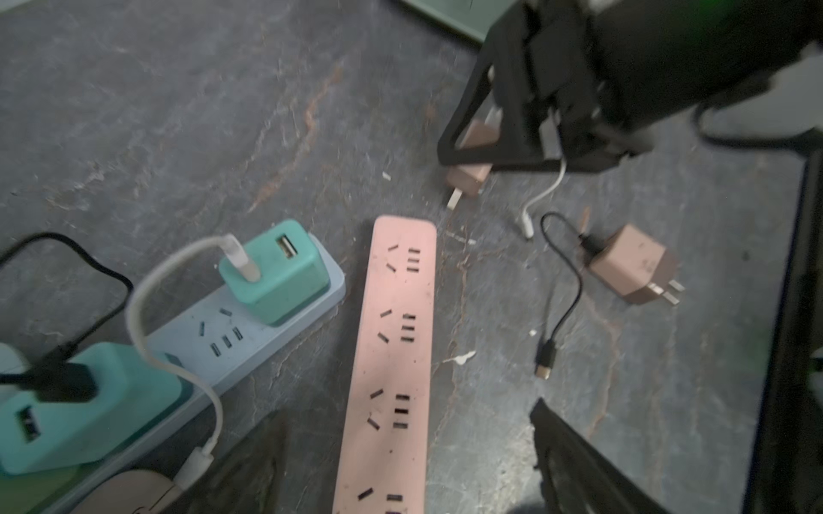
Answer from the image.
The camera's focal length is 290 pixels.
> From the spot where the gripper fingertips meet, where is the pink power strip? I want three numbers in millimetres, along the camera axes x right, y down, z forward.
(-14, 50, 50)
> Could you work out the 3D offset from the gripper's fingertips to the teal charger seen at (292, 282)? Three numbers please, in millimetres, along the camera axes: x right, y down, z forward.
(-55, -40, 41)
